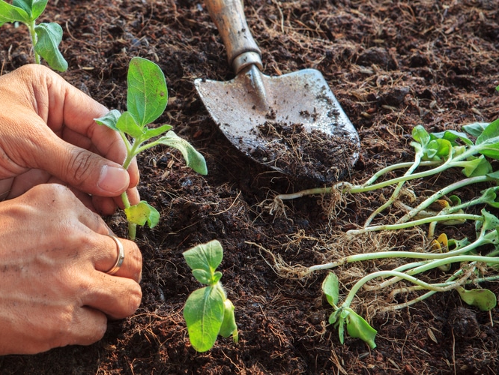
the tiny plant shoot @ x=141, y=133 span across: 5 cm
